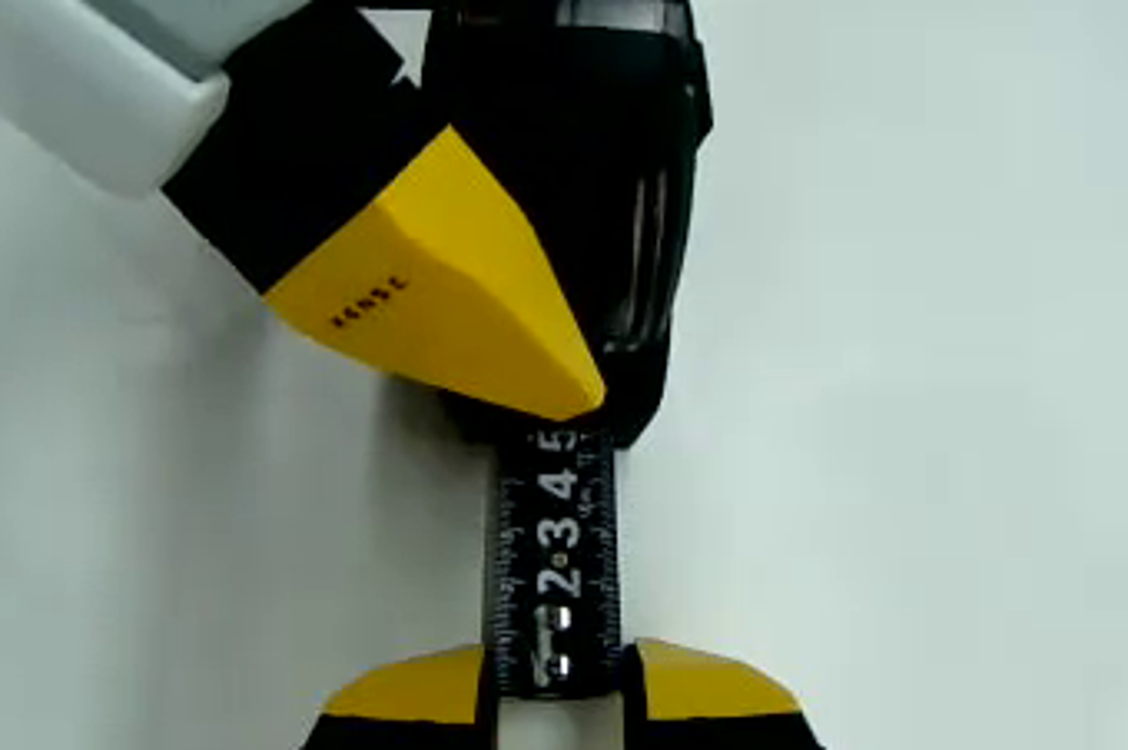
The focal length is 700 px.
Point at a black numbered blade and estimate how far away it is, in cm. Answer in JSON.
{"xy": [549, 522], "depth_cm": 12.3}
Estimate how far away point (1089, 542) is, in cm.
13.2
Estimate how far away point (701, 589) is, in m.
0.13
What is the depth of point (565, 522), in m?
0.12
